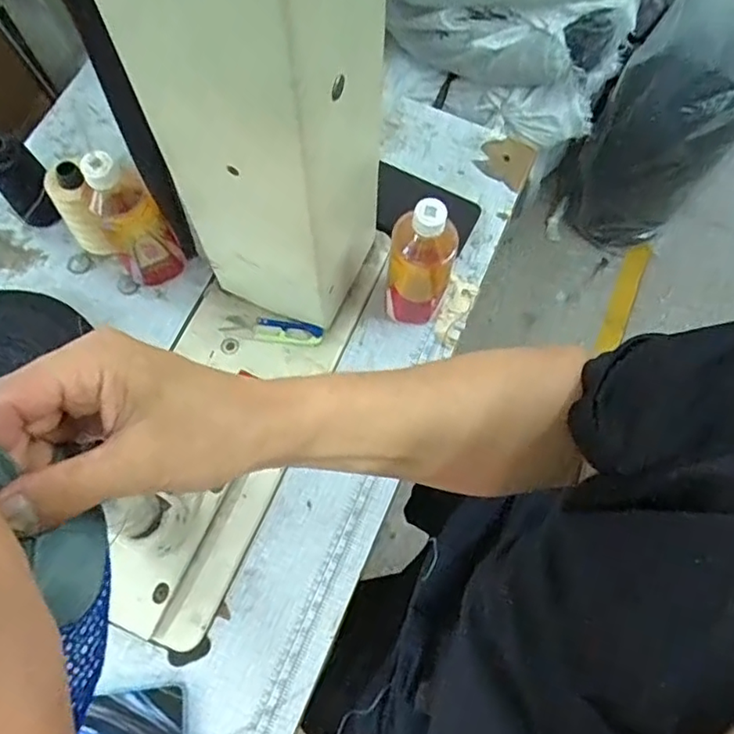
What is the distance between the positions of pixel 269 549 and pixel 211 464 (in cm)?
38.7

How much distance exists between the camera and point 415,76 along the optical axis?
1261 millimetres

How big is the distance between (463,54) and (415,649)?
103.2 centimetres

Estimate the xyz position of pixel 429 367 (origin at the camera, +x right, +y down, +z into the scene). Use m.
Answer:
(0.036, 0.000, 0.347)

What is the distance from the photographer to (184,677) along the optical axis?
0.57m

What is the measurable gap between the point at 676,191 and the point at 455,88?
20.53 inches

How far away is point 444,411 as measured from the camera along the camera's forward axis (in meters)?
0.32

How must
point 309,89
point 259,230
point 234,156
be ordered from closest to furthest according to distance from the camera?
point 309,89
point 234,156
point 259,230

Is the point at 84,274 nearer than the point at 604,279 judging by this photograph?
Yes

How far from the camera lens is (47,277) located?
28.02 inches

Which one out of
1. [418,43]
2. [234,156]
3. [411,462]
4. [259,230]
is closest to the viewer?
[411,462]

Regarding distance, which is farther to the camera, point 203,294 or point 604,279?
point 604,279

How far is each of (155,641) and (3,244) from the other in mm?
489

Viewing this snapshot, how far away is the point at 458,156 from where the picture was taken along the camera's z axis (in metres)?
0.78

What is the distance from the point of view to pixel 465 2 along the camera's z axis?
3.523 feet

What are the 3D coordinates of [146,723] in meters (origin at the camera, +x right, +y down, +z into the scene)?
(-0.201, 0.326, 0.552)

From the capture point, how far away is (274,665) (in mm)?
581

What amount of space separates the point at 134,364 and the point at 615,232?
4.720ft

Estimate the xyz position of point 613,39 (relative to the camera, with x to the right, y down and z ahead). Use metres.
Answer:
(0.404, -0.537, 0.991)

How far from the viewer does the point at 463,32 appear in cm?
110.5

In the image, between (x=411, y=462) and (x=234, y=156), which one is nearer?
(x=411, y=462)

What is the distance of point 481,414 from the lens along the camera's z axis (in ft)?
1.08

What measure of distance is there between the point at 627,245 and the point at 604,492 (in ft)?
4.29
